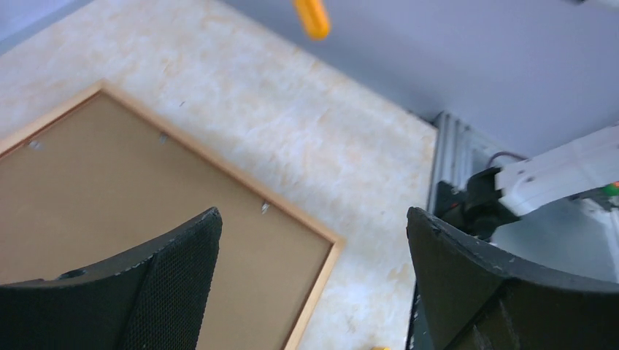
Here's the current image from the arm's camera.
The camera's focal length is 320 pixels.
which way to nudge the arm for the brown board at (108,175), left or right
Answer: Left.
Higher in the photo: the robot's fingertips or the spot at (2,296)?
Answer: The robot's fingertips.
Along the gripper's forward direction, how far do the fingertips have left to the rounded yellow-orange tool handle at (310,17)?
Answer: 0.123 m.
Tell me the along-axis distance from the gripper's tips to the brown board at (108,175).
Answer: 0.180 m.
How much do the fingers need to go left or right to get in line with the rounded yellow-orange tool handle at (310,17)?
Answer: 0.003 m left.
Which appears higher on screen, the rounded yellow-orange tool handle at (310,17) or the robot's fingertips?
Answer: The rounded yellow-orange tool handle at (310,17).
